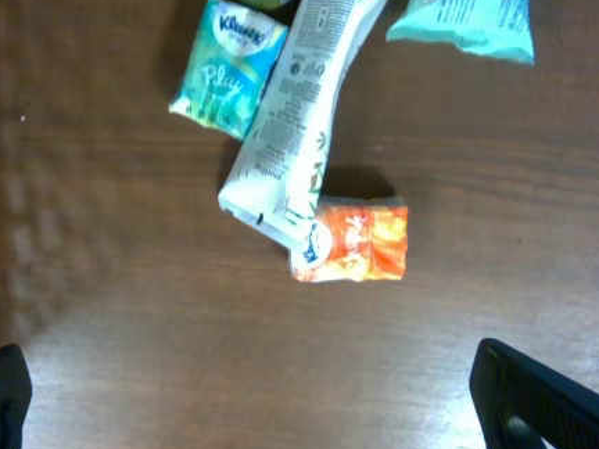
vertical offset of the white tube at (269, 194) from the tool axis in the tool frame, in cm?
Down by 4 centimeters
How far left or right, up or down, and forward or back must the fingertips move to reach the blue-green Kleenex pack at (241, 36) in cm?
Left by 1 centimeter, up by 5 centimeters, forward by 21 centimeters
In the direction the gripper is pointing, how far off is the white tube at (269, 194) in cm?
Approximately 18 centimeters
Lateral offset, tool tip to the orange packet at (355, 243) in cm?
Right by 7 centimeters
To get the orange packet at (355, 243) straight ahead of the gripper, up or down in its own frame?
Down
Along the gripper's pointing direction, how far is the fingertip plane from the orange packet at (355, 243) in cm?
Approximately 18 centimeters
